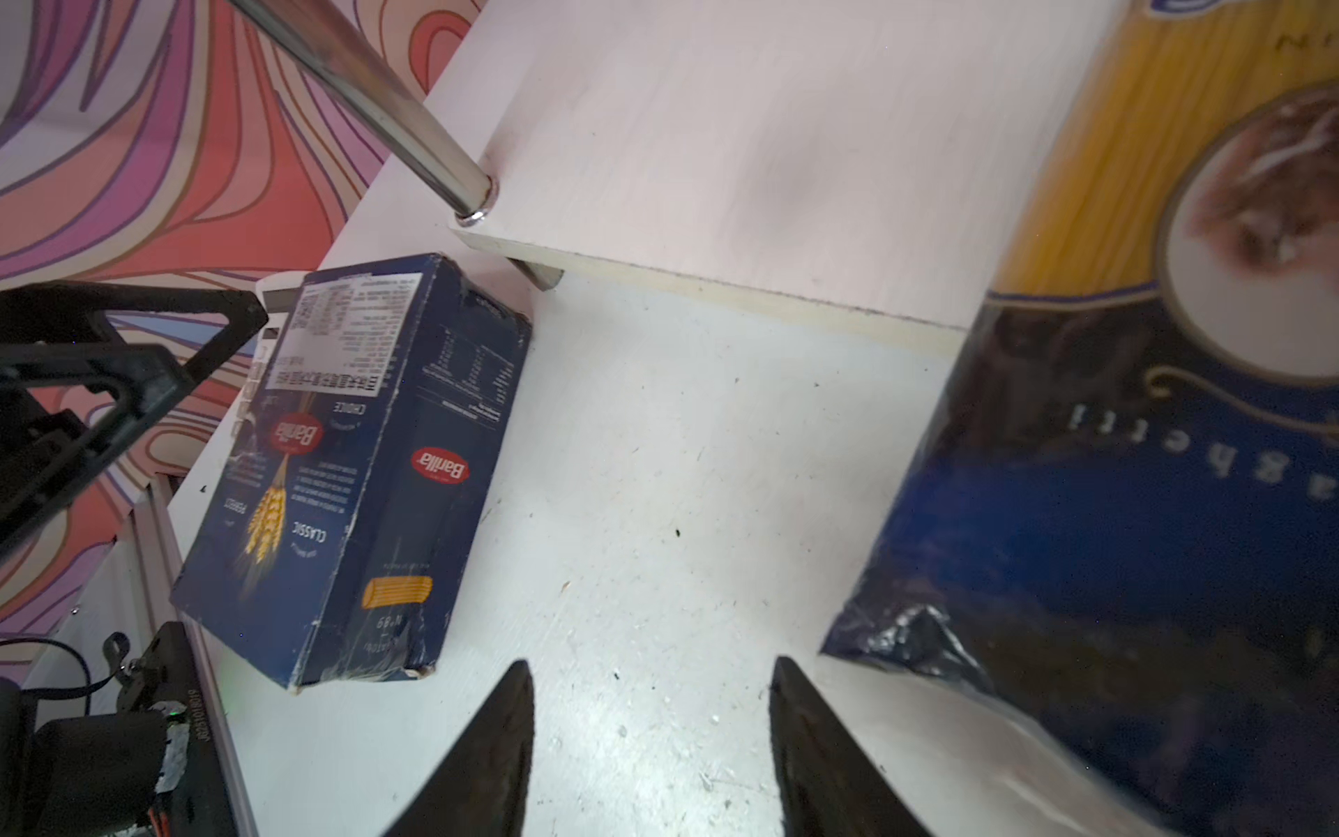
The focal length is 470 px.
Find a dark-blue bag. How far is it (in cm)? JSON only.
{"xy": [1123, 507], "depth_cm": 8.6}
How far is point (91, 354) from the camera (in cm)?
13.8
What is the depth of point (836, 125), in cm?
17.5
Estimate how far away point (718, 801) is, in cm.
16.8
